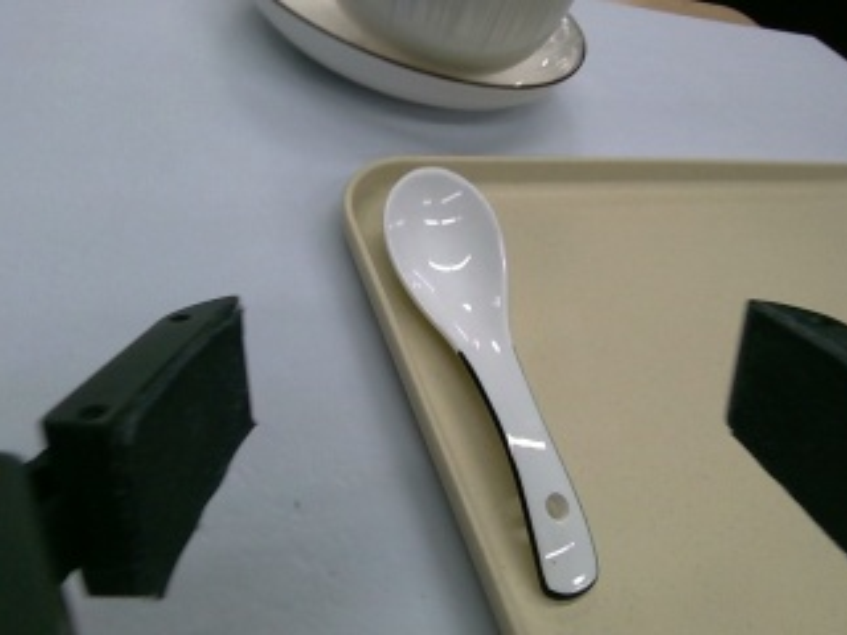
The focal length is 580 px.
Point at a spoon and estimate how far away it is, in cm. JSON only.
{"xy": [485, 347], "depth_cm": 17.6}
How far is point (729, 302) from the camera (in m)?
0.24
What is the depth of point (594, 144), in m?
0.30
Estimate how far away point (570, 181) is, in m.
0.26
